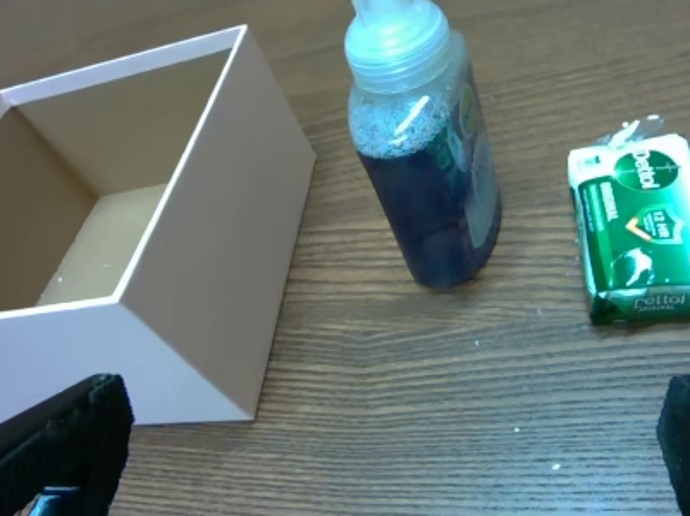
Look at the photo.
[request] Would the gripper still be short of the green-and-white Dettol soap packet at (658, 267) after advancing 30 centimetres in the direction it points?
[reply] No
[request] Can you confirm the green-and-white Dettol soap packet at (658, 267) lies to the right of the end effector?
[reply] Yes
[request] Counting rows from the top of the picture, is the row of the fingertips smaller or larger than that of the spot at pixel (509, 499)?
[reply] Smaller
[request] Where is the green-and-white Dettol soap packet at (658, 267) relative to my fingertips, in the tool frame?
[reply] Right: 10.8 centimetres, down: 4.5 centimetres and forward: 12.2 centimetres
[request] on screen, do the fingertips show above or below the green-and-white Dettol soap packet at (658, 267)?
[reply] Below
